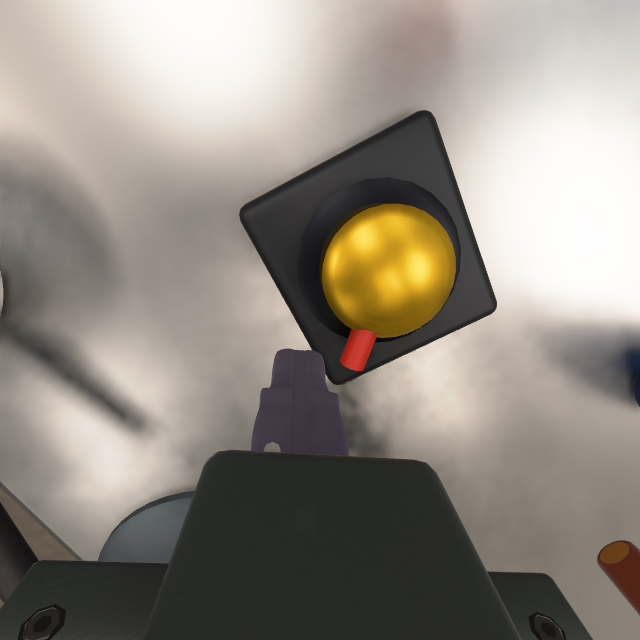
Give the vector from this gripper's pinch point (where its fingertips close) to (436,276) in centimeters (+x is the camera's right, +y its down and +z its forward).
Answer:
(7.4, -4.5, 3.0)

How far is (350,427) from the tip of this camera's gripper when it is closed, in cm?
14.3

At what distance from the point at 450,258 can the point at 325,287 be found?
0.230 feet

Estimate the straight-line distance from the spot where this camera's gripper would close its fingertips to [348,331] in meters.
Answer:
0.077

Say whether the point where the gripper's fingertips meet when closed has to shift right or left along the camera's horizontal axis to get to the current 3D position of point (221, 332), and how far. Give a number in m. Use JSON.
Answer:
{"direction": "left", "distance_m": 0.060}

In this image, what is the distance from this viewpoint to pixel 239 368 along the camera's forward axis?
0.266 metres

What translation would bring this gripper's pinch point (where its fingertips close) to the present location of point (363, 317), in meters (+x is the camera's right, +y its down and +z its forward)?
(0.035, -0.023, 0.036)

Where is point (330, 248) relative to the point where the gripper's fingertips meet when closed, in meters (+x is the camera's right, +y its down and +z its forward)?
(0.016, -0.060, 0.027)

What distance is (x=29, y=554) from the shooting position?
0.221m

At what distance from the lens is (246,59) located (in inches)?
8.01

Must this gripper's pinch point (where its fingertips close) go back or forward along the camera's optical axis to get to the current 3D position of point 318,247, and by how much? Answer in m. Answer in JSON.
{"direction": "forward", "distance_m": 0.050}

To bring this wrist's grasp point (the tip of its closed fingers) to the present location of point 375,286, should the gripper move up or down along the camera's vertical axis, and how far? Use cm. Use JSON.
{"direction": "up", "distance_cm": 4.0}

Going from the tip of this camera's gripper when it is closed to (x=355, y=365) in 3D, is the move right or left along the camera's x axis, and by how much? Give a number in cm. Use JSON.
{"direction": "right", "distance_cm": 3.1}

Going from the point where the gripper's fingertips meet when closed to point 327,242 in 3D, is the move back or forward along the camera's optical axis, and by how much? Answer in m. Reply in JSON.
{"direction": "forward", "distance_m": 0.038}

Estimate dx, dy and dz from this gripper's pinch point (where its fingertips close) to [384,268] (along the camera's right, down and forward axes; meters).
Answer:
(0.045, -0.049, 0.026)

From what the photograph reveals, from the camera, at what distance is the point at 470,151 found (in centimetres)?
22.7

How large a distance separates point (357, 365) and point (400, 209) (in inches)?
3.59

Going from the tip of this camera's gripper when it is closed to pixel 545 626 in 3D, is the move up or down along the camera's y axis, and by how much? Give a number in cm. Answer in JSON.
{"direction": "down", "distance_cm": 2.2}

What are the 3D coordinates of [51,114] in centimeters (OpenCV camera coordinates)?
(-15.4, -11.8, 20.6)

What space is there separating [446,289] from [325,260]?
70 mm
